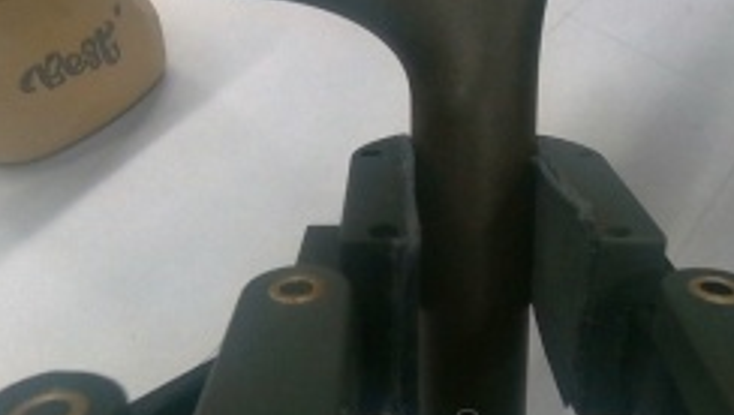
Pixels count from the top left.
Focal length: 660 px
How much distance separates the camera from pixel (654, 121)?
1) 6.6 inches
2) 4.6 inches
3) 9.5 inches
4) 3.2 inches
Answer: 3
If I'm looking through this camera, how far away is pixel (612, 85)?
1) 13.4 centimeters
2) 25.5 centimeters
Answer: 2
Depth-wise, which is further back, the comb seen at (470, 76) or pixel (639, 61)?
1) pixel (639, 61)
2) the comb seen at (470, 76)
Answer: 1
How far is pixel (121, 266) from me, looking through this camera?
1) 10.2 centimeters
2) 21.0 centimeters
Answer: 2
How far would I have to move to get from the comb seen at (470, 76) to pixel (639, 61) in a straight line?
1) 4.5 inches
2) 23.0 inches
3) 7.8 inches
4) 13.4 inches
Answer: 3
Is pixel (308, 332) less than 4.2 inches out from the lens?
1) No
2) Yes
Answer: 2
